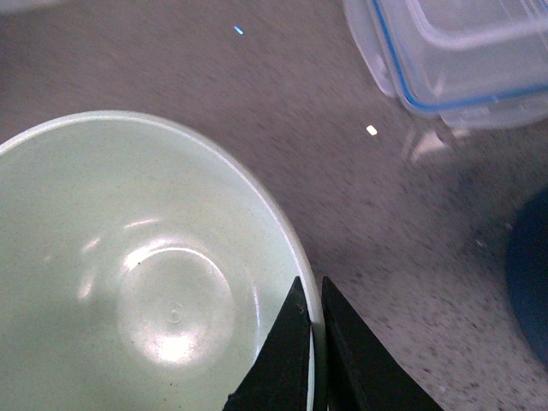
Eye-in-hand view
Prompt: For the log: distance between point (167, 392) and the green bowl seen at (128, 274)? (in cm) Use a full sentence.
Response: Taking depth into account, point (167, 392) and the green bowl seen at (128, 274) are 5.2 centimetres apart.

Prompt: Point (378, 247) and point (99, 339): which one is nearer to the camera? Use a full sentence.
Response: Between point (378, 247) and point (99, 339), the one more in the foreground is point (99, 339).

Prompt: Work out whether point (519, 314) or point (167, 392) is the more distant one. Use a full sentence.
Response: In this photo, of point (519, 314) and point (167, 392), the more distant one is point (519, 314).

